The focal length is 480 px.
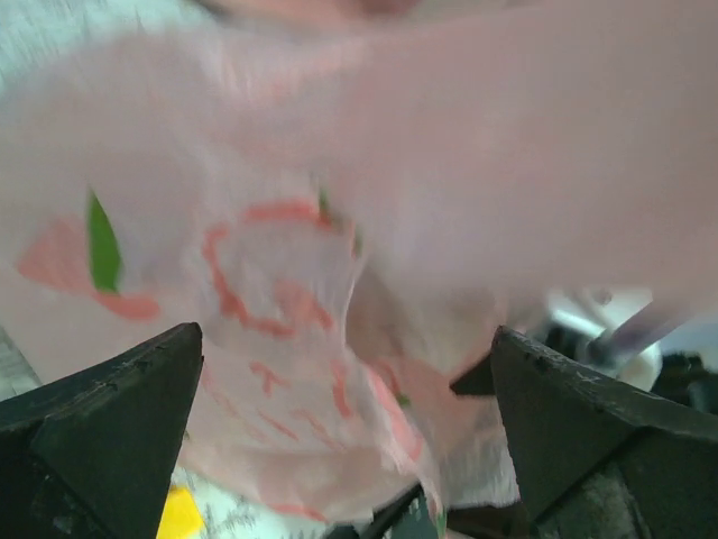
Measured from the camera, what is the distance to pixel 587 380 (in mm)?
99

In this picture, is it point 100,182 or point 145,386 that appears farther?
point 100,182

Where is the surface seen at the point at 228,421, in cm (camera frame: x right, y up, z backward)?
(-8.0, -9.3, -29.0)

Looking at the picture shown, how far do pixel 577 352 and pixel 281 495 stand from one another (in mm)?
219

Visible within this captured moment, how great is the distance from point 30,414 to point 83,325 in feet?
0.741

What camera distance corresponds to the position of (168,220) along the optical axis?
0.297m

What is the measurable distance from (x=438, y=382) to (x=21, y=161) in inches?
11.78

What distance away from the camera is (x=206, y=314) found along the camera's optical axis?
0.948ft

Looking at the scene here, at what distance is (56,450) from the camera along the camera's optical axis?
0.246ft

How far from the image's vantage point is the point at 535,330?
6.85 inches

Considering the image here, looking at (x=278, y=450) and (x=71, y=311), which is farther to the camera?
(x=278, y=450)

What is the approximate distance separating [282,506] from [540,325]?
220 mm

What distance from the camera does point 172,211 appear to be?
0.980ft

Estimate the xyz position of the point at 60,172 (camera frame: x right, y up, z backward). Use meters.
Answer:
(-0.182, 0.059, -0.288)

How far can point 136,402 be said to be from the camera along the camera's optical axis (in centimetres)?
10.3

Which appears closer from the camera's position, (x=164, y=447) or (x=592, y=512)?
(x=592, y=512)

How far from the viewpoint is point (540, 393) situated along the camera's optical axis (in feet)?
0.355

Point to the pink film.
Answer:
(342, 258)
